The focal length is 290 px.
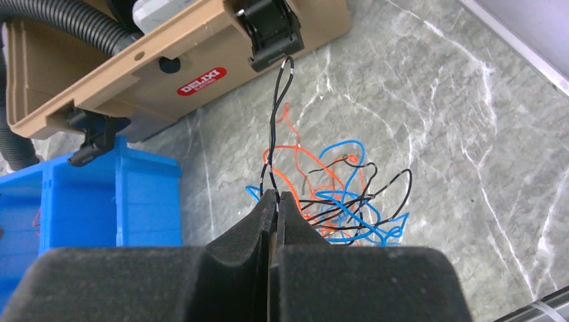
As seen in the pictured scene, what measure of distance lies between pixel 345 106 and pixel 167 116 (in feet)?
0.899

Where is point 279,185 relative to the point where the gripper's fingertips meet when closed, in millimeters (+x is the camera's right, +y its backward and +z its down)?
(-8, -252, 17)

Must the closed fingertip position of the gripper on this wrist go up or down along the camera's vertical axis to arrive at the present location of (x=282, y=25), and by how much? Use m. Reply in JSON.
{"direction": "up", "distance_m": 0.149}

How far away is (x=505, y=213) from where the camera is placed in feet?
0.984

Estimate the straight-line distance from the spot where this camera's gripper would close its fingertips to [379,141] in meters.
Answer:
0.244

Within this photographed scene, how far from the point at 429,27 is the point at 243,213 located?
0.344m

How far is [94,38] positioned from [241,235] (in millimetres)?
408

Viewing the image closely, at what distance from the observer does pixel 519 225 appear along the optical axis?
0.965 ft

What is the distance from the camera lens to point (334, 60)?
0.398 metres

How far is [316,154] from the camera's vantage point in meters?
0.388

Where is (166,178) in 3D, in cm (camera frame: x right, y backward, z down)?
(-18.9, -44.4, 2.9)

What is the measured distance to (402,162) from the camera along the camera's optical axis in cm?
34.6

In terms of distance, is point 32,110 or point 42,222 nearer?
point 32,110

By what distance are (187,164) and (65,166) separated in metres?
0.171

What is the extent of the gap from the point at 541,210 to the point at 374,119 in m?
0.194

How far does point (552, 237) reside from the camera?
0.283m

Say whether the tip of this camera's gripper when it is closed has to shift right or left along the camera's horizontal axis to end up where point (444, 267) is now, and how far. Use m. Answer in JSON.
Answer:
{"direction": "right", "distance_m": 0.023}

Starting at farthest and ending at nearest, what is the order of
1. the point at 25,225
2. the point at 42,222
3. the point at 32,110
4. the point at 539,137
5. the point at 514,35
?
the point at 25,225 > the point at 42,222 > the point at 32,110 > the point at 514,35 > the point at 539,137

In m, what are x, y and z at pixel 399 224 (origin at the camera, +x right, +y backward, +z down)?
(0.127, -0.337, 0.075)

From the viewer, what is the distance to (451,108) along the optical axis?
0.334 meters

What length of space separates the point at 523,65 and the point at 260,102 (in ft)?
1.055

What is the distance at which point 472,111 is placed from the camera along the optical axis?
1.068 ft

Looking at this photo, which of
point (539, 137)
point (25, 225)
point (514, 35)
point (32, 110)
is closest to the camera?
point (539, 137)

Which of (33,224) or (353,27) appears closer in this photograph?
(353,27)

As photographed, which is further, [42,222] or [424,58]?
[42,222]

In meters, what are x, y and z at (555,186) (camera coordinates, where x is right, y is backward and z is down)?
(0.266, -0.288, 0.026)

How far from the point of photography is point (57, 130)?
351 mm
